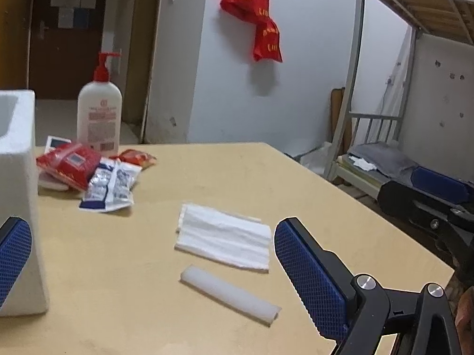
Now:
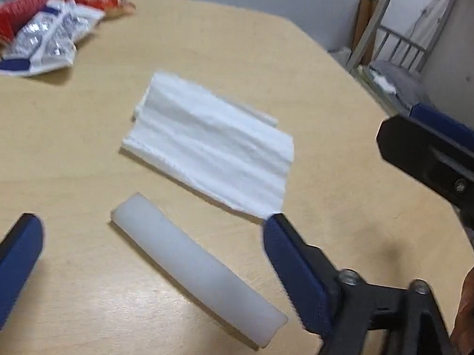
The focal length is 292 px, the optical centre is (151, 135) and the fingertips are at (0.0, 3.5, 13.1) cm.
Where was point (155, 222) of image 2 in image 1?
[204, 276]
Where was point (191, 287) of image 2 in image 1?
[229, 301]
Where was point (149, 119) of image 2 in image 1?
[187, 230]
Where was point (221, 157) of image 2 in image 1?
[230, 243]
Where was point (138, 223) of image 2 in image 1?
[196, 277]
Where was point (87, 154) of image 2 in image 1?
[158, 252]
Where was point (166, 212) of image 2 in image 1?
[209, 271]
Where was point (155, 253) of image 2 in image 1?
[208, 290]
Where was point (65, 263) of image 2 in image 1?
[163, 305]
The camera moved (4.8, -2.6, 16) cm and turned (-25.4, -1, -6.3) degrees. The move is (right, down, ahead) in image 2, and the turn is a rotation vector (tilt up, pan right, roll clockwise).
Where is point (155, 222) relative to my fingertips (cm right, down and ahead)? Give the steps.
Match in image 1: (204, 276)
Lens distortion: too large to triangulate
Estimated depth ≈ 14.7 cm
Right of the camera ≈ 0.2 cm
Down from the camera ≈ 4.6 cm
Offset = (right, down, depth) - fingertips = (0.2, 4.6, 14.7) - (0.0, 3.5, 13.1) = (0.2, 1.1, 1.6) cm
Between the fingers? maybe
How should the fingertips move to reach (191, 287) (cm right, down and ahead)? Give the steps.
Match in image 1: (229, 301)
Lens distortion: too large to triangulate
Estimated depth ≈ 12.8 cm
Right of the camera ≈ 2.0 cm
Down from the camera ≈ 7.5 cm
Offset = (right, down, depth) - fingertips = (2.0, 7.5, 12.8) - (0.0, 3.5, 13.1) = (2.0, 4.0, -0.3) cm
Between the fingers? no
